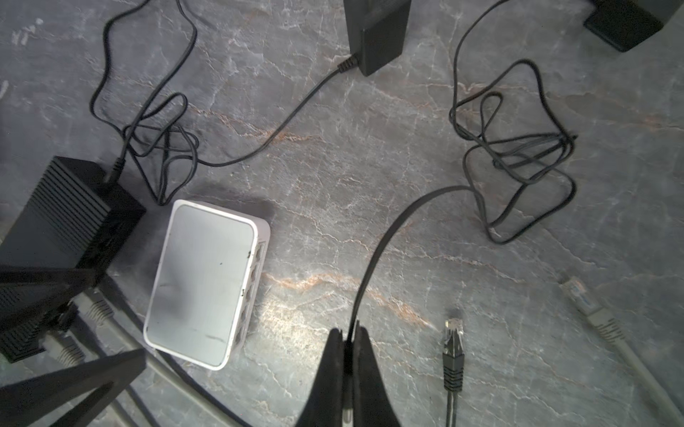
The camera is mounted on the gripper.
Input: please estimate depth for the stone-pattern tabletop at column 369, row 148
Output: 18.4 centimetres.
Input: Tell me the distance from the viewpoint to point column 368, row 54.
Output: 16.3 centimetres.
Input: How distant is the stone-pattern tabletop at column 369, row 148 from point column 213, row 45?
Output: 15.8 centimetres.
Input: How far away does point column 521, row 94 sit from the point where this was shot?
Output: 17.5 centimetres.
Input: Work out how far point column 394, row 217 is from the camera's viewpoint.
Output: 18.0 centimetres.
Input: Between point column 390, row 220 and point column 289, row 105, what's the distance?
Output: 11.8 centimetres.
